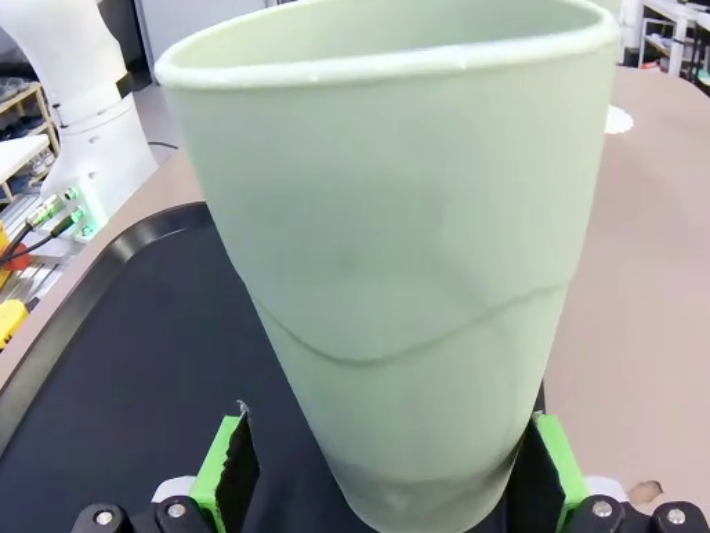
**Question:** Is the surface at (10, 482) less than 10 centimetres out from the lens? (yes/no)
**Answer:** no

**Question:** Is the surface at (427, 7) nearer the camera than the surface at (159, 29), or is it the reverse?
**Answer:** the surface at (427, 7)

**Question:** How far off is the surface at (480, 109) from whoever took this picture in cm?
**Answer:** 6.1 centimetres

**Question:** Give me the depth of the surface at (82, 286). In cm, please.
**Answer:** 28.3 centimetres

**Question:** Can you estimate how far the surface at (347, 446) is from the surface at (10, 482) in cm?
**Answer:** 18.7 centimetres

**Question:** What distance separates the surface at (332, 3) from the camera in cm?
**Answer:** 11.0 centimetres

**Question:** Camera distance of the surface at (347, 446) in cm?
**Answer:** 12.2 centimetres

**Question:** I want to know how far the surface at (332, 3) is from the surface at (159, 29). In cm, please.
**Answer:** 427.0 centimetres

